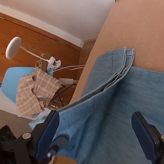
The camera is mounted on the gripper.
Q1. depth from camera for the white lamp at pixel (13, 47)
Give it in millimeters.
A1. 429 millimeters

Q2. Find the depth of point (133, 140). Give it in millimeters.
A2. 158 millimeters

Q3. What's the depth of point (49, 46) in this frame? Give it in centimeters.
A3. 154.5 centimeters

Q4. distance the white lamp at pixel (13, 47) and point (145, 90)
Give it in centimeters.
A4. 48.7 centimeters

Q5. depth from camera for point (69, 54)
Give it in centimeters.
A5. 168.9 centimeters

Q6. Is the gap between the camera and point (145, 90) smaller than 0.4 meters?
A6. Yes

